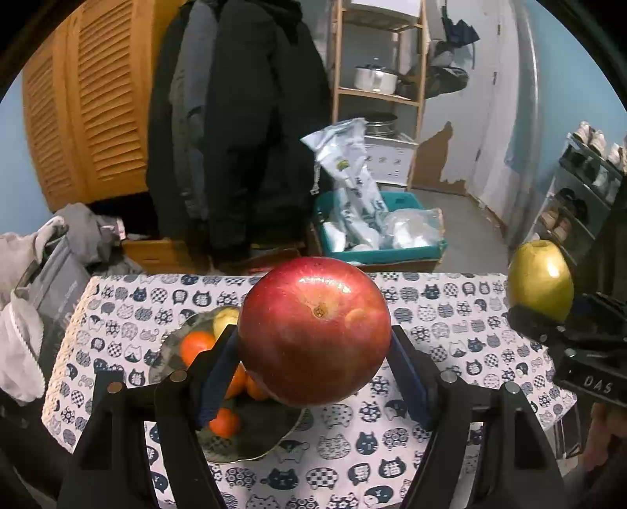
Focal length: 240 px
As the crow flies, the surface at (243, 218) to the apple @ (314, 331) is 57.2 centimeters.
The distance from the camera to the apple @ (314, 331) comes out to 8.5 centimeters.
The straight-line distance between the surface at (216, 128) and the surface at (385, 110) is 79.4 centimeters.
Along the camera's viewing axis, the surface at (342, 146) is 54.9 centimeters out.
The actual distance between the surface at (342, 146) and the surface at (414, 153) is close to 32.3 centimeters.
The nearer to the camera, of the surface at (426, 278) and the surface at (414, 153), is the surface at (426, 278).
